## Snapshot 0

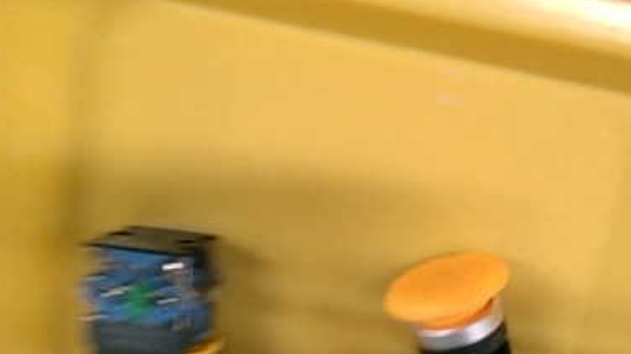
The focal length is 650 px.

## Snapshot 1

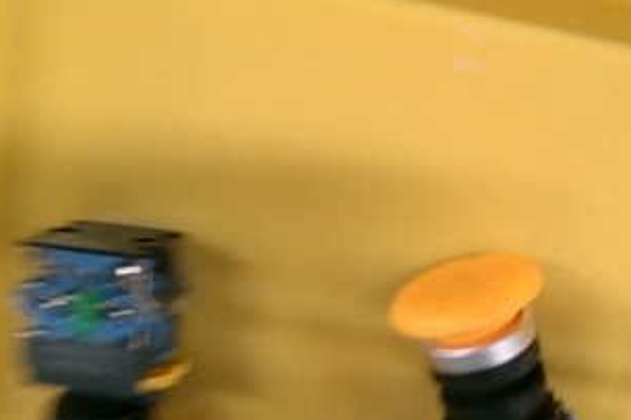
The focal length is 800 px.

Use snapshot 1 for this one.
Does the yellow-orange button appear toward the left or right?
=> Right.
